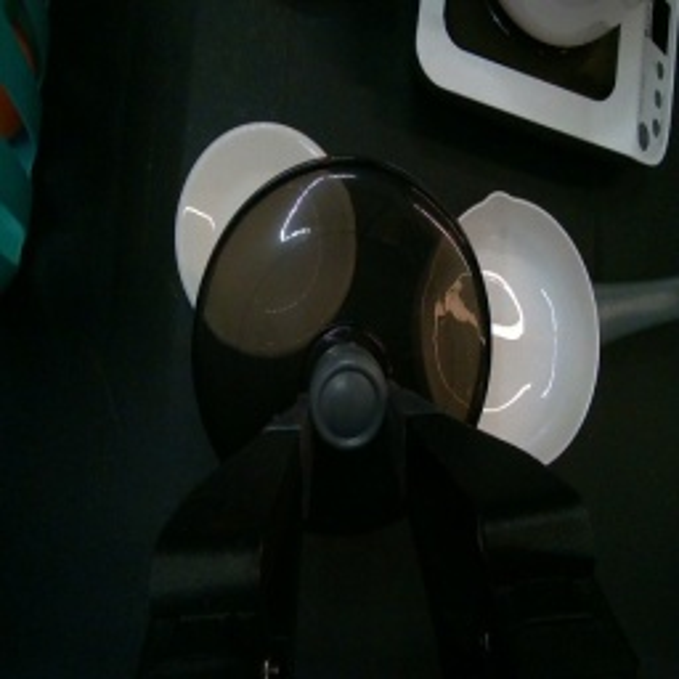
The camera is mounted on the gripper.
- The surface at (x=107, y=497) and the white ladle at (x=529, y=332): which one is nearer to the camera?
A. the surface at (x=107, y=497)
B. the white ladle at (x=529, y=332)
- A
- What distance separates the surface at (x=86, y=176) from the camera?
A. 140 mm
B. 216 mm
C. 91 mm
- B
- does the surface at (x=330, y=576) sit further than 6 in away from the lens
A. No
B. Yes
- B
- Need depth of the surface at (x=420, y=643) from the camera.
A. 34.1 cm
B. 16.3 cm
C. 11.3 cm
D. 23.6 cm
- D
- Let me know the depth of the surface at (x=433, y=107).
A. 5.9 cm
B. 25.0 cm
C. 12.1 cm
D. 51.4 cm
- B
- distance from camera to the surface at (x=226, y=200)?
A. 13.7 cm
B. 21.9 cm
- B
